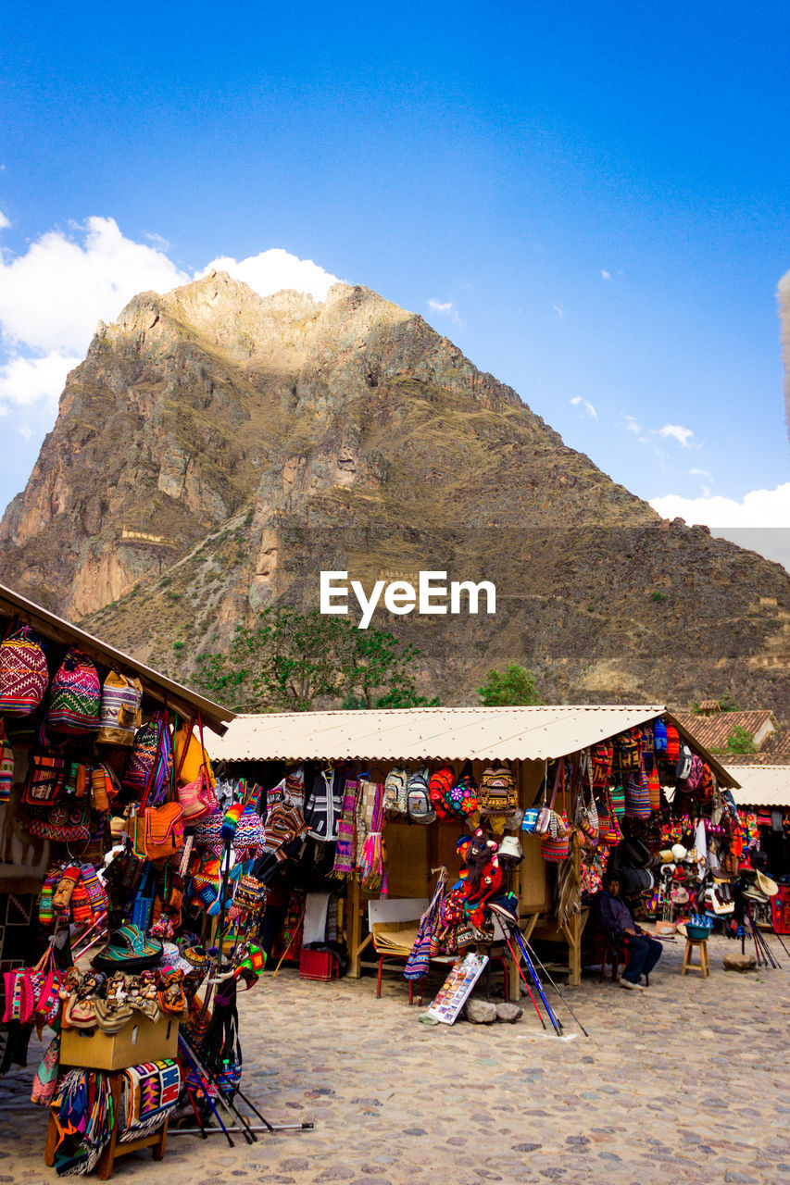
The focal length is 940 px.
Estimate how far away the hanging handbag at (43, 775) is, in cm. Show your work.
Endpoints: (51, 751), (38, 806)
Actual size: about 29.9 cm
Size in pixels = sqrt((51 - 38)^2 + (806 - 751)^2) = 57 px
Distance from the camera = focal length * actual size / size in pixels = 940 * 29.9 / 57 = 493.1 cm
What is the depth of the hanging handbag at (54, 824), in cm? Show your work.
Endpoints: (26, 822), (89, 821)
Actual size: about 34.8 cm
Size in pixels = sqrt((89 - 26)^2 + (822 - 821)^2) = 63 px
Distance from the camera = focal length * actual size / size in pixels = 940 * 34.8 / 63 = 519.2 cm
